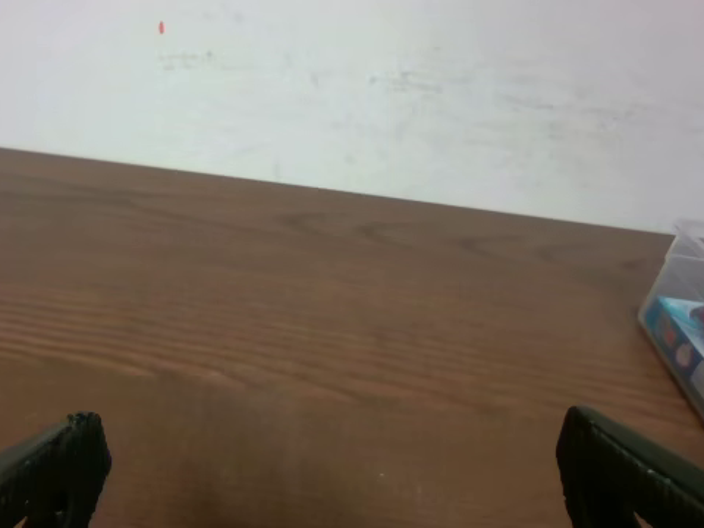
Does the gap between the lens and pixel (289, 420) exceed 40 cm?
No
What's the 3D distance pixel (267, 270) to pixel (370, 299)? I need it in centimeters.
My estimate is 9.9 cm.
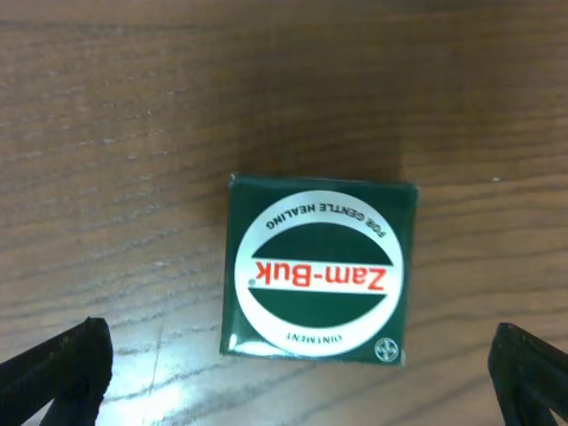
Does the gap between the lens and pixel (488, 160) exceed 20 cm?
No
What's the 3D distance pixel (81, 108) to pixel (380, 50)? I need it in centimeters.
My estimate is 11.4 cm.
